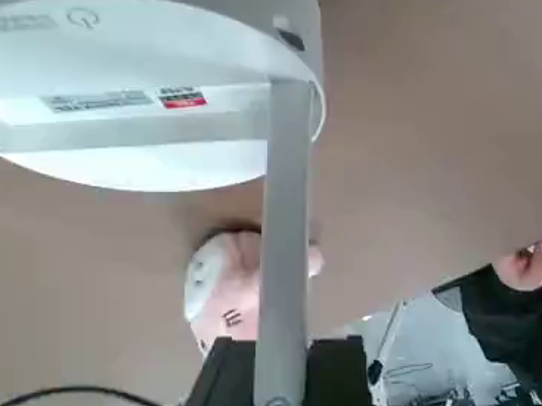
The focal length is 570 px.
| the surface at 80,31 z distance from camera | 15.1 cm |
| closer one (the surface at 217,273, the surface at 350,92) | the surface at 350,92 |
| the surface at 173,232 depth estimate | 37.8 cm |
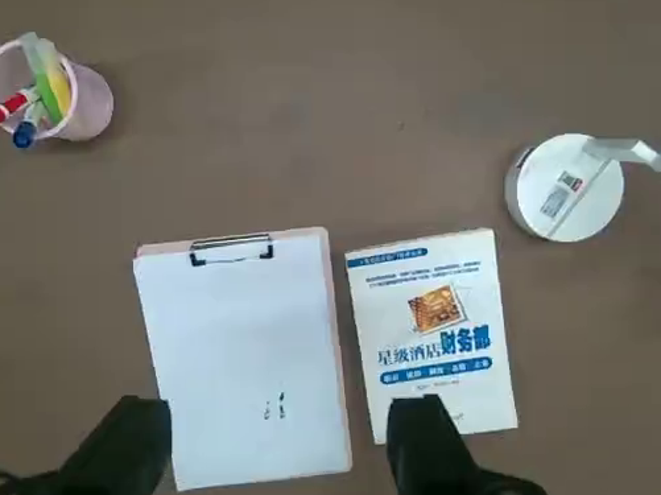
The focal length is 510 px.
| the surface at 313,485 z distance from camera | 63.8 cm |
| the surface at 416,102 depth estimate | 57.1 cm |
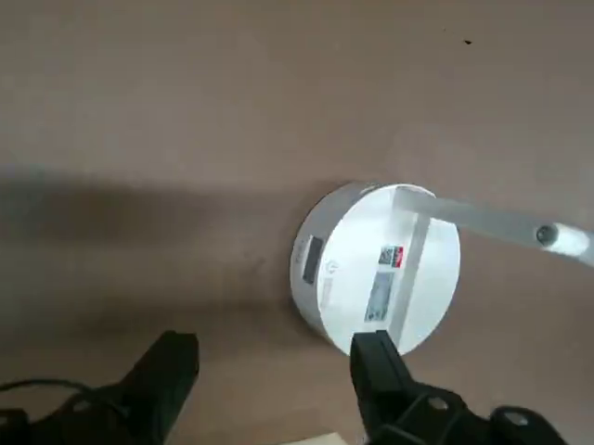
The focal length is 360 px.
| the surface at 379,32 z distance from camera | 23.9 cm |
| the surface at 503,228 depth estimate | 15.5 cm |
